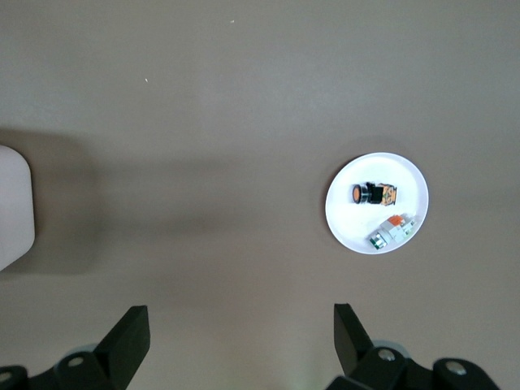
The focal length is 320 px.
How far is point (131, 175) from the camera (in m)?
0.543
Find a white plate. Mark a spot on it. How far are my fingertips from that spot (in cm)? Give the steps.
Where the fingertips would meet: at (241, 310), depth ≈ 16.4 cm
White plate: at (353, 223), depth ≈ 57.5 cm
Ahead = object depth − fingertip depth = 57.5 − 16.4 = 41.1 cm
Right of the fingertips ≈ 17.7 cm
Down from the fingertips ≈ -1.1 cm
Distance = √(ahead² + right² + down²) = √(41.1² + 17.7² + (-1.1)²) = 44.8 cm
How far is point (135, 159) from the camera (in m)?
0.537
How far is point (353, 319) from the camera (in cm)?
13.0
